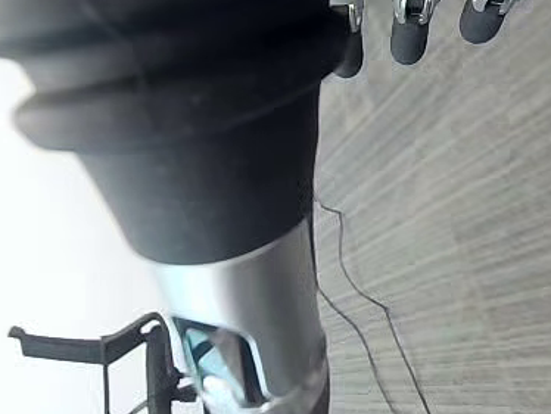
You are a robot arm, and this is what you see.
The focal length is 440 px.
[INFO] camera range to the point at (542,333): 27 inches
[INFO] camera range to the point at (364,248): 45 inches
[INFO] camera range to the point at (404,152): 38 inches
